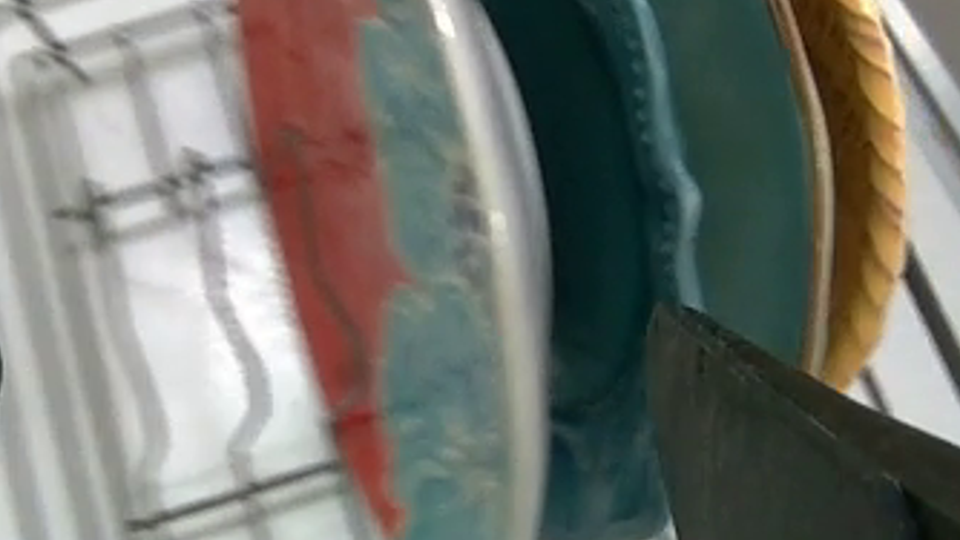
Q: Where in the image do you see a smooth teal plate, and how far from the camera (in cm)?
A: (714, 15), 22 cm
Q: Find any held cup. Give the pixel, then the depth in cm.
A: No held cup in view.
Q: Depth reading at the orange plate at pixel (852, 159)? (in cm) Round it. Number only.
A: 24
